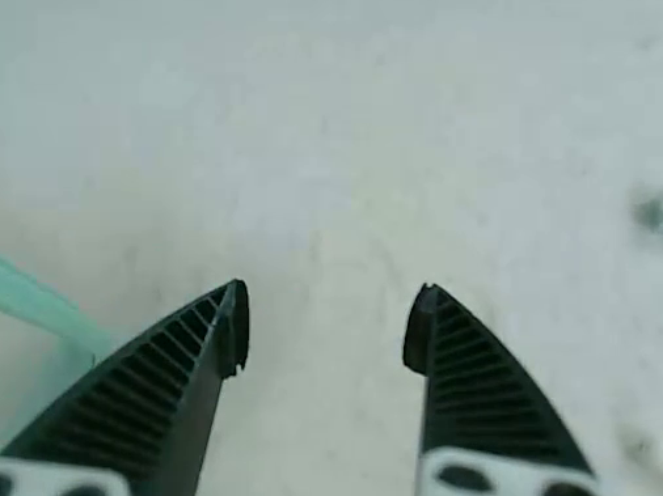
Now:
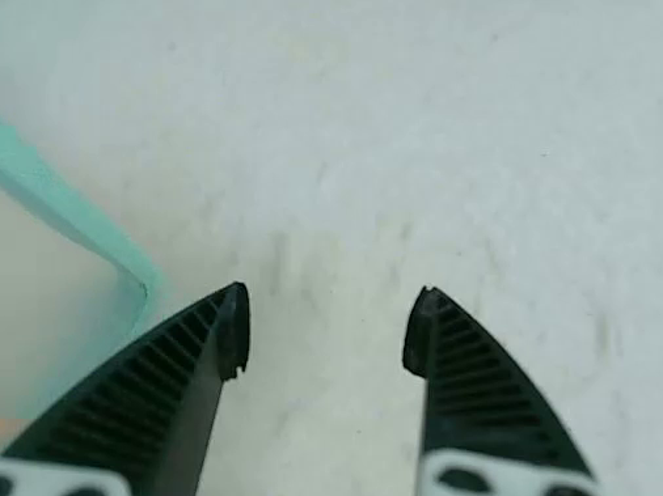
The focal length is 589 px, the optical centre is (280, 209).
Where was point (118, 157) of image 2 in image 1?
[43, 210]
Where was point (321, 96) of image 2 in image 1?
[230, 132]
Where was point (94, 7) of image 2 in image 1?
[9, 65]
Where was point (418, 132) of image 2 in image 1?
[320, 158]
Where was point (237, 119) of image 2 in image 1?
[154, 162]
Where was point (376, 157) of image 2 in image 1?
[284, 185]
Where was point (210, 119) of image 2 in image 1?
[128, 164]
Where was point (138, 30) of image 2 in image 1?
[52, 85]
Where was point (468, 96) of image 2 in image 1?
[361, 119]
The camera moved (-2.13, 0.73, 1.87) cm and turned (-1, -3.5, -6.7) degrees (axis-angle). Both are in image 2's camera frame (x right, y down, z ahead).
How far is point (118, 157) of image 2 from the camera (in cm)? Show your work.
In image 1: (43, 210)
Lens distortion: small
With the camera's turn undone = (43, 210) rotated by (1, 3.5, 6.7) degrees = (86, 175)
Shift in x = 86 - 118 = -32 px
Pixels from centre = 86 - 280 = -194 px
Depth = (focal length * move right - pixels from centre * move ahead) / shift = (589 * (-2.13) - (-194) * 1.87) / (-32) = (-1254.57 - (-362.78)) / (-32) = -891.79 / (-32) = 27.9 cm
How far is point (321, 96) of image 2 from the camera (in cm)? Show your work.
In image 1: (230, 132)
Lens distortion: small
With the camera's turn undone = (230, 132) rotated by (1, 3.5, 6.7) degrees = (276, 119)
Shift in x = 276 - 321 = -45 px
Pixels from centre = 276 - 280 = -4 px
Depth = (focal length * move right - pixels from centre * move ahead) / shift = (589 * (-2.13) - (-4) * 1.87) / (-45) = (-1254.57 - (-7.48)) / (-45) = -1247.09 / (-45) = 27.7 cm
